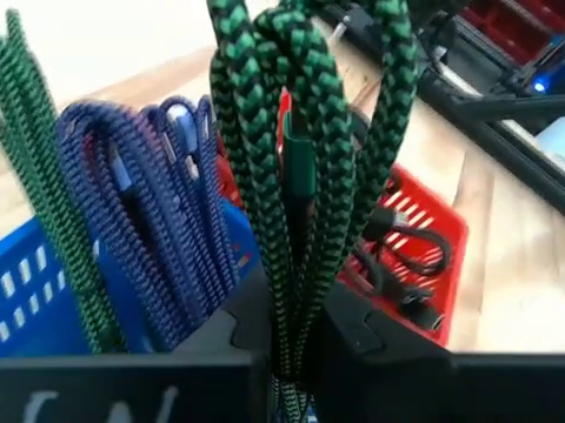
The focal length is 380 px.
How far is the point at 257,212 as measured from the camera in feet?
0.222

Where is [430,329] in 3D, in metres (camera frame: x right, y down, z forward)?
(0.069, 0.056, 0.183)

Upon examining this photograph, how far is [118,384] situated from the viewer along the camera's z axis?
1.35 inches

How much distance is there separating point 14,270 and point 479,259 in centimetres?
36.3

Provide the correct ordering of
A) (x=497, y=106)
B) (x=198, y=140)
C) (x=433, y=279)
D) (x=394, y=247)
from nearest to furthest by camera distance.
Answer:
1. (x=198, y=140)
2. (x=433, y=279)
3. (x=394, y=247)
4. (x=497, y=106)

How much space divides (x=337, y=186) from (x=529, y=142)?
2.006 feet

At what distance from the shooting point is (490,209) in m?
0.431

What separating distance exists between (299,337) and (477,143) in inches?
20.39

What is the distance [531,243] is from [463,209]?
0.322 ft

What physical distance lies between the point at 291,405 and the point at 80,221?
0.083 meters

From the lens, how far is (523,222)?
452 millimetres

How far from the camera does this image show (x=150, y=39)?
309 millimetres

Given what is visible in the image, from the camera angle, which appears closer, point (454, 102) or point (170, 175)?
point (170, 175)

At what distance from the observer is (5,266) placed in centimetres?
11.9

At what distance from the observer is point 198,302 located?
0.121 metres

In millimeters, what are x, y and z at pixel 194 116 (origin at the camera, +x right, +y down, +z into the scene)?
(-33, -35, 139)

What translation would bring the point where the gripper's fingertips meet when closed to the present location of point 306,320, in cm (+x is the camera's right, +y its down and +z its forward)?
(0.3, 0.2, -3.3)

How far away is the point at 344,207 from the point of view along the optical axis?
0.065m

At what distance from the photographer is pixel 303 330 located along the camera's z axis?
78mm

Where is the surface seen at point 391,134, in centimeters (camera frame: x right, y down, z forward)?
(1.8, -1.3, 6.4)

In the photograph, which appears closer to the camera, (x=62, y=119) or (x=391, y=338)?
(x=391, y=338)

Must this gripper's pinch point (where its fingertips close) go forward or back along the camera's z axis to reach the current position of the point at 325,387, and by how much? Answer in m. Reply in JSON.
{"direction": "back", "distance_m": 0.033}

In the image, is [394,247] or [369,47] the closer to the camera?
[394,247]

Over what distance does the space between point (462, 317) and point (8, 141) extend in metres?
0.310

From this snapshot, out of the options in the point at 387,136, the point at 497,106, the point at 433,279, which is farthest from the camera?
the point at 497,106

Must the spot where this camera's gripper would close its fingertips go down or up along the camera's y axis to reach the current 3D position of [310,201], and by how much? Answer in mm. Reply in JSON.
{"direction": "up", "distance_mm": 22}

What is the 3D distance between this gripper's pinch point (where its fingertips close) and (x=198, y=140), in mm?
63
